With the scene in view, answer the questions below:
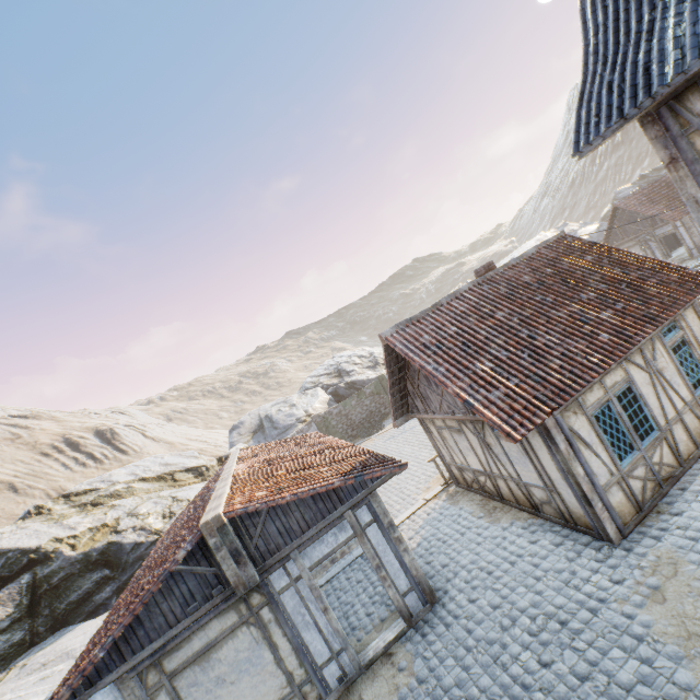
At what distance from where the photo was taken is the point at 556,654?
19.0 ft

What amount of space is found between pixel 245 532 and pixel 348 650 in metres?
3.34

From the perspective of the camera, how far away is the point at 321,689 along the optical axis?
7.15 m

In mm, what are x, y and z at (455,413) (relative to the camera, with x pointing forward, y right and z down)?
(9555, 2881, 1747)

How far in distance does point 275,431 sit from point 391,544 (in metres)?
21.5

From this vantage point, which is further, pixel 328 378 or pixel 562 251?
pixel 328 378

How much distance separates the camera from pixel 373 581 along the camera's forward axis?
10.0 m

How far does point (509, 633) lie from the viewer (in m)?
6.53

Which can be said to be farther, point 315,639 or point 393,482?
point 393,482

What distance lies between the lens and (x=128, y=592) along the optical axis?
948 cm

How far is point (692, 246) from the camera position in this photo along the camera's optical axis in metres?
23.7

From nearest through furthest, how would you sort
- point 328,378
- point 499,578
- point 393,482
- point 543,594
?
point 543,594 < point 499,578 < point 393,482 < point 328,378

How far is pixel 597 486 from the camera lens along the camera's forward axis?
7.09 meters

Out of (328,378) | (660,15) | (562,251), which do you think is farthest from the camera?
(328,378)

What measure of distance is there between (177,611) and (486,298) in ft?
33.7

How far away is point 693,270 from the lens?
9.41m

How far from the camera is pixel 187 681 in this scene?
6.61 m

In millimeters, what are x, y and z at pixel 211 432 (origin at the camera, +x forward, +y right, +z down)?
(60094, -23756, 14178)

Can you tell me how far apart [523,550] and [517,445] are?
243 cm

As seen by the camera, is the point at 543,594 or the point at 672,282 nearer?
the point at 543,594

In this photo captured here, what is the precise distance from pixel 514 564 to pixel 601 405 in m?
4.06

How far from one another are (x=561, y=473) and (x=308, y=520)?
5461 mm

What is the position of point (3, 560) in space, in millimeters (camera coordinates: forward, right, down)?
(15094, -14929, 9080)
